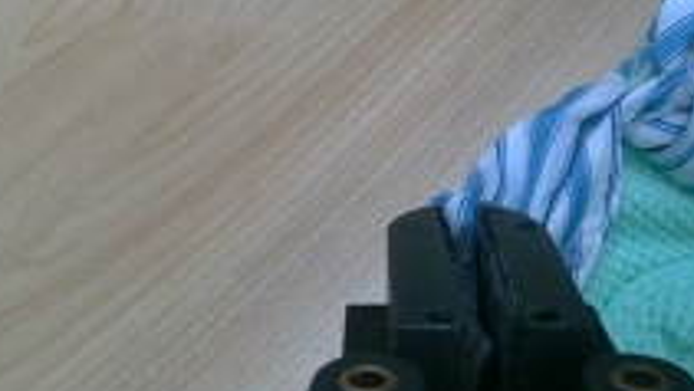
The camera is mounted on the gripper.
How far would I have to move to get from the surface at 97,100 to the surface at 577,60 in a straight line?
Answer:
0.119 metres
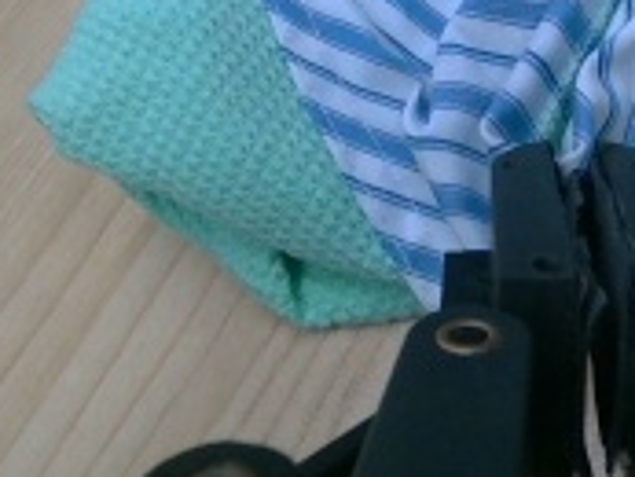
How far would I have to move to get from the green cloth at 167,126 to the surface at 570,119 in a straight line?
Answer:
0.065 metres
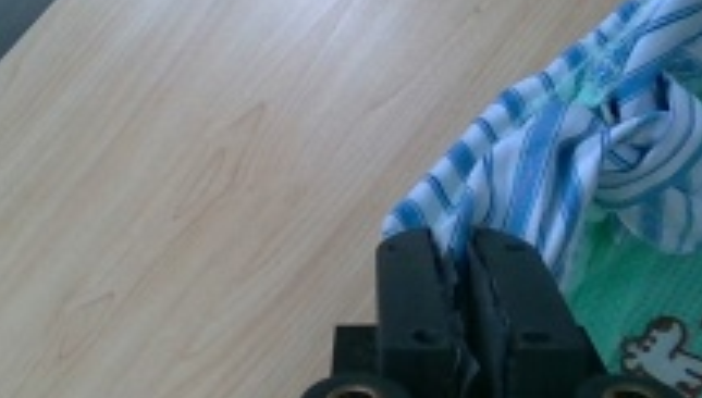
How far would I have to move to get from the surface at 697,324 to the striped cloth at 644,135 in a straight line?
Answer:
0.100 metres
